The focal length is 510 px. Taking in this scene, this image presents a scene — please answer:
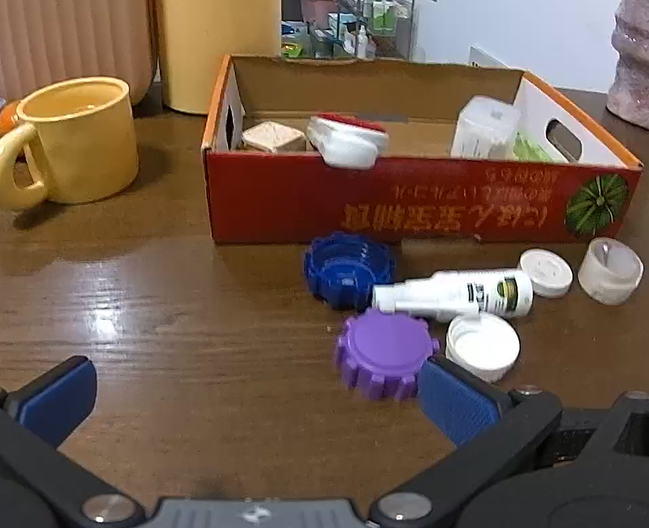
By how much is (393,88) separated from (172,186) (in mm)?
258

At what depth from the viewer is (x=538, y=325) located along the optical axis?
29.8 centimetres

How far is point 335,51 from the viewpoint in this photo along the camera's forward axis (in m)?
2.29

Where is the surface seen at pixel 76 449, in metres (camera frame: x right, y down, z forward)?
(-0.114, 0.090, 0.208)

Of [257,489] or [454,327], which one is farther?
[454,327]

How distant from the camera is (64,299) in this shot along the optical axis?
28.5cm

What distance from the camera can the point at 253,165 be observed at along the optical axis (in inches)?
11.84

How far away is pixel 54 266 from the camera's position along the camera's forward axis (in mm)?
309

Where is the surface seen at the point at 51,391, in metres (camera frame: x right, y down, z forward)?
(-0.063, 0.031, 0.105)

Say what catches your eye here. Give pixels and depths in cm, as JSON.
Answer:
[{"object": "brown wooden table", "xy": [139, 313], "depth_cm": 28.4}, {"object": "red cardboard box", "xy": [417, 208], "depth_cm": 33.3}]

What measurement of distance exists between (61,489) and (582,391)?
0.28 m

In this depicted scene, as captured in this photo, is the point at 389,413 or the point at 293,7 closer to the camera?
the point at 389,413

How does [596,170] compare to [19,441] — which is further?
[596,170]

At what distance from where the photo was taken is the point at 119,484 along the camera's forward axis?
0.20m

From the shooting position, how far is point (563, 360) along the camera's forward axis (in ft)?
0.91

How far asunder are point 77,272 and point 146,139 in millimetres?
204

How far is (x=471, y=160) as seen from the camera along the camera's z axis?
312 millimetres

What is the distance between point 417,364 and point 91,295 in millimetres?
198
